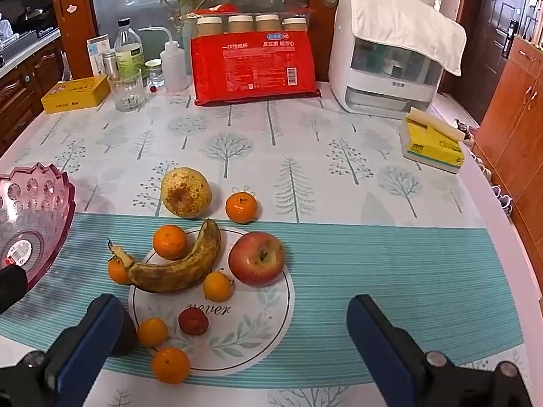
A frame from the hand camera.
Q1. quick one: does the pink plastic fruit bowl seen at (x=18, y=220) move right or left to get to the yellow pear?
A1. right

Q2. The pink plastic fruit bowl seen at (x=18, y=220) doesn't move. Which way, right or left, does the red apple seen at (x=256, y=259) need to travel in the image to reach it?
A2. left

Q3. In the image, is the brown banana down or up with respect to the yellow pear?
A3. down

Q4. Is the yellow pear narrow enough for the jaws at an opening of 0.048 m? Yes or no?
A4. no

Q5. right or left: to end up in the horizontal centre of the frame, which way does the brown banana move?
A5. right

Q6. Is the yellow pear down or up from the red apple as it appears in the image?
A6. up

